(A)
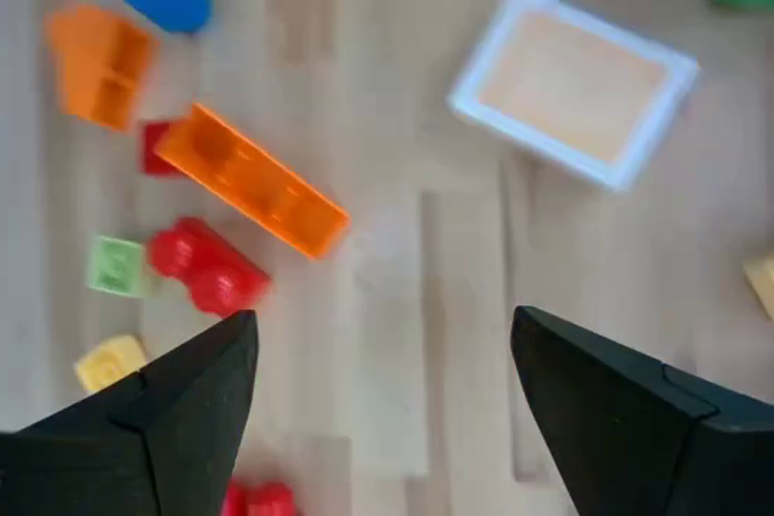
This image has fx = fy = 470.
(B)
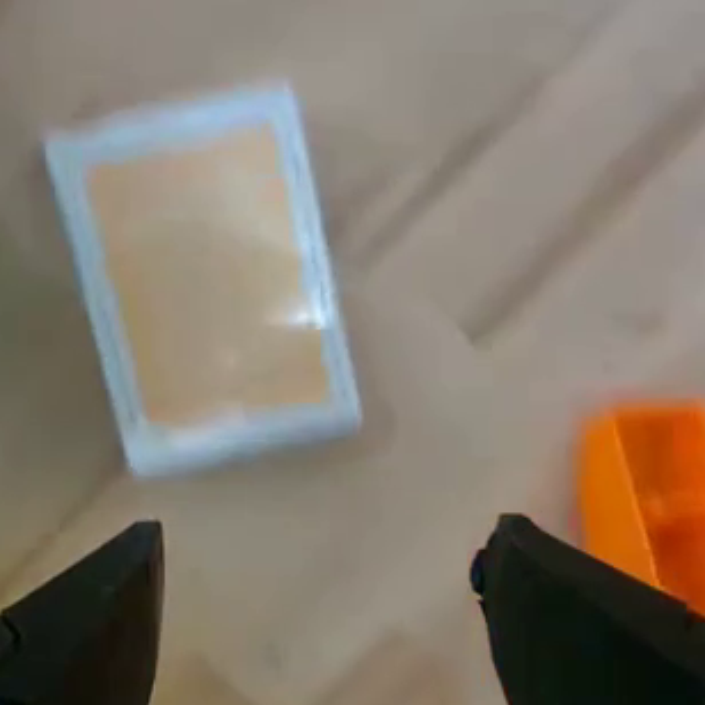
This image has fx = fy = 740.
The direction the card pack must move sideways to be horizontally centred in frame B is right.
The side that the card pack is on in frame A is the right.
